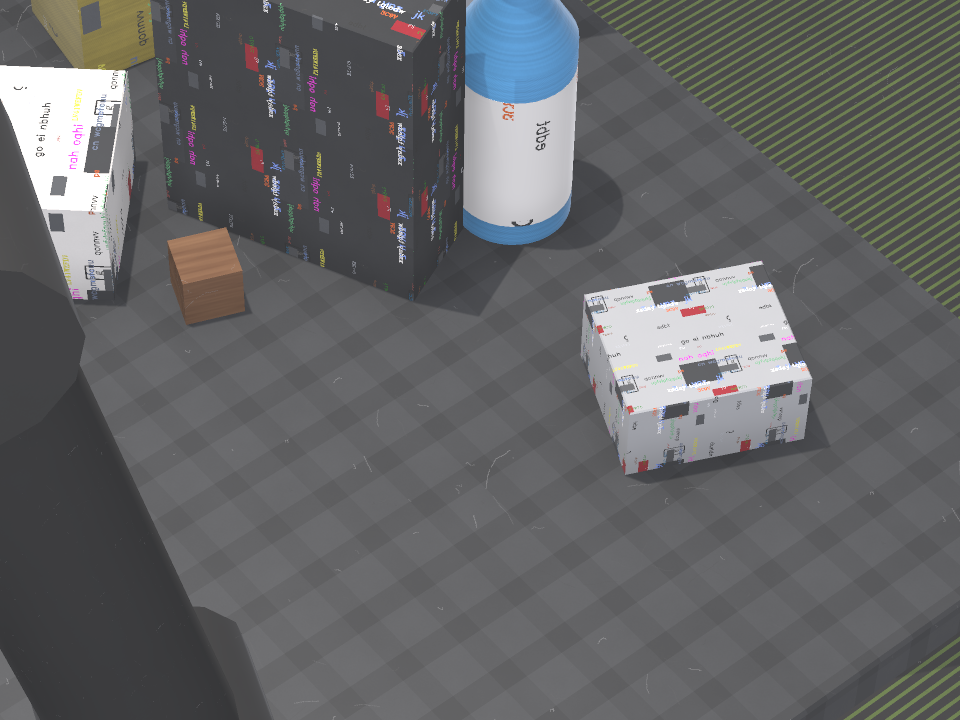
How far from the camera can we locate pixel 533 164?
70.34 inches

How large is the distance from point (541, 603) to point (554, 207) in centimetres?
25.6

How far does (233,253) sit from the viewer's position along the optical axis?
1783 mm

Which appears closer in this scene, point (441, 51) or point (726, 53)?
point (441, 51)

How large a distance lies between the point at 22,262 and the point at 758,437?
0.698 meters

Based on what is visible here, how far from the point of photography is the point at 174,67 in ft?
5.760

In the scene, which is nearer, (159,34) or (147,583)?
(147,583)

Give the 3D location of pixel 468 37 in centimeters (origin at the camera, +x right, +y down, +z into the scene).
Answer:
(-0.6, -17.0, 174.1)

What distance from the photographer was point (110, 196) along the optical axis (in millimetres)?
1768

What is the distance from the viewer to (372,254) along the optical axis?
1.792 m

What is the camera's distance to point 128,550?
4.207 feet

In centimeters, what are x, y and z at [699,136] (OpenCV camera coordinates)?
(12.6, -12.8, 189.0)

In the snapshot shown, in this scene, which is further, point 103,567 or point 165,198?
point 165,198

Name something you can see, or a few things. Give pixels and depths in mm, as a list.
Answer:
- cube (206, 275): 1772 mm

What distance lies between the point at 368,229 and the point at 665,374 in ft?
0.617

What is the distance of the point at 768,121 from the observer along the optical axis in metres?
2.953

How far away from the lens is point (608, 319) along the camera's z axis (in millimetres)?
1732

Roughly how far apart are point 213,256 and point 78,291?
79mm
